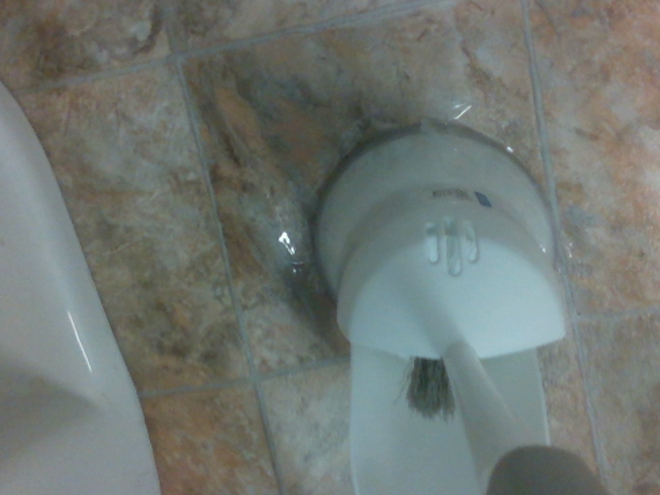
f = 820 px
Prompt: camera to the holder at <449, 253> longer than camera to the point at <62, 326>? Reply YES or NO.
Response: NO.

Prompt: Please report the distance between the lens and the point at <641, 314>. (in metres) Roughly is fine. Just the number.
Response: 0.49

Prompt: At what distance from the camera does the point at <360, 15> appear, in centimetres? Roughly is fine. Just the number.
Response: 46

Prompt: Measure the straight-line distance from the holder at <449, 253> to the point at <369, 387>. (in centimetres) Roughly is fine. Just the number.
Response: 10

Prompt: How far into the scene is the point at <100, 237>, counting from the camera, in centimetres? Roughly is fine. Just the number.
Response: 50

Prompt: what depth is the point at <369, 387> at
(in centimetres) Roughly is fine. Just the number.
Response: 38

